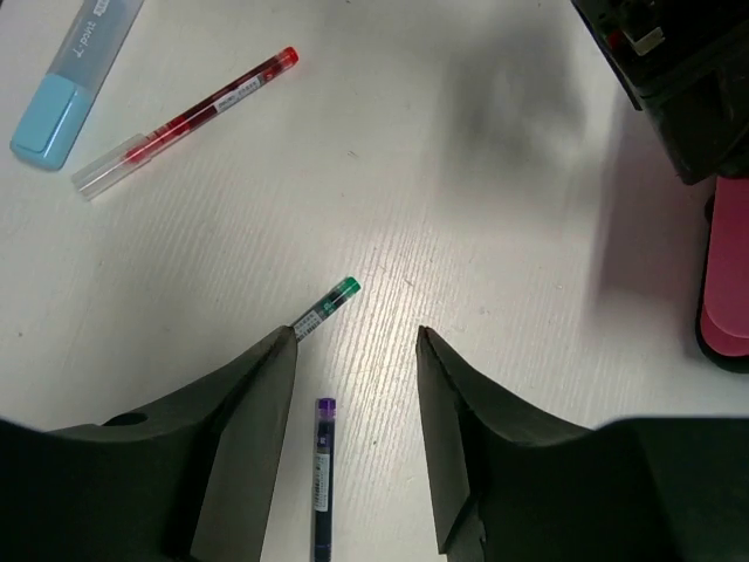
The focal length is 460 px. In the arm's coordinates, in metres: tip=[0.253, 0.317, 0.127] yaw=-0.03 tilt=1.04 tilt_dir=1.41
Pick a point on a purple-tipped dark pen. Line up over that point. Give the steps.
Purple-tipped dark pen: at (322, 474)
Spot straight below the gripper: (320, 343)
Error right in the image: about 0.002 m
Error up in the image: about -0.071 m
Image right, in the arm's axes = (cos(yaw), sin(yaw)) = (cos(-0.03), sin(-0.03)) = (1.000, -0.030)
Image up, in the arm's axes = (-sin(yaw), cos(yaw)) = (0.030, 1.000)
Move = error right * image right + error up * image up = 0.002 * (1.000, -0.030) + (-0.071) * (0.030, 1.000) = (0.000, -0.071) m
Goal = tip + move = (0.253, 0.317) + (0.000, -0.071) = (0.253, 0.246) m
Distance to move = sqrt(0.000^2 + (-0.071)^2) = 0.071 m
Lined up before the move (within 0.02 m)? 0.071 >= 0.02, so no
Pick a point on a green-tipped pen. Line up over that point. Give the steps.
Green-tipped pen: at (328, 305)
Spot straight below the gripper: (320, 343)
Error right in the image: about 0.003 m
Error up in the image: about 0.020 m
Image right, in the arm's axes = (cos(yaw), sin(yaw)) = (cos(-0.03), sin(-0.03)) = (1.000, -0.030)
Image up, in the arm's axes = (-sin(yaw), cos(yaw)) = (0.030, 1.000)
Move = error right * image right + error up * image up = 0.003 * (1.000, -0.030) + 0.020 * (0.030, 1.000) = (0.004, 0.020) m
Goal = tip + move = (0.253, 0.317) + (0.004, 0.020) = (0.257, 0.337) m
Distance to move = sqrt(0.004^2 + 0.020^2) = 0.02040 m
Lined up before the move (within 0.02 m)? 0.02040 >= 0.02, so no
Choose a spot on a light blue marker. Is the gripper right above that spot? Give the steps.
Light blue marker: at (70, 76)
Spot straight below the gripper: (320, 343)
Error right in the image: about -0.134 m
Error up in the image: about 0.134 m
Image right, in the arm's axes = (cos(yaw), sin(yaw)) = (cos(-0.03), sin(-0.03)) = (1.000, -0.030)
Image up, in the arm's axes = (-sin(yaw), cos(yaw)) = (0.030, 1.000)
Move = error right * image right + error up * image up = -0.134 * (1.000, -0.030) + 0.134 * (0.030, 1.000) = (-0.130, 0.138) m
Goal = tip + move = (0.253, 0.317) + (-0.130, 0.138) = (0.123, 0.455) m
Distance to move = sqrt((-0.130)^2 + 0.138^2) = 0.190 m
Lined up (within 0.02 m)? 0.190 >= 0.02, so no
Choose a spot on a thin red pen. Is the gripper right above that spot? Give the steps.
Thin red pen: at (187, 117)
Spot straight below the gripper: (320, 343)
Error right in the image: about -0.077 m
Error up in the image: about 0.121 m
Image right, in the arm's axes = (cos(yaw), sin(yaw)) = (cos(-0.03), sin(-0.03)) = (1.000, -0.030)
Image up, in the arm's axes = (-sin(yaw), cos(yaw)) = (0.030, 1.000)
Move = error right * image right + error up * image up = -0.077 * (1.000, -0.030) + 0.121 * (0.030, 1.000) = (-0.073, 0.123) m
Goal = tip + move = (0.253, 0.317) + (-0.073, 0.123) = (0.180, 0.440) m
Distance to move = sqrt((-0.073)^2 + 0.123^2) = 0.143 m
Lined up (within 0.02 m)? 0.143 >= 0.02, so no
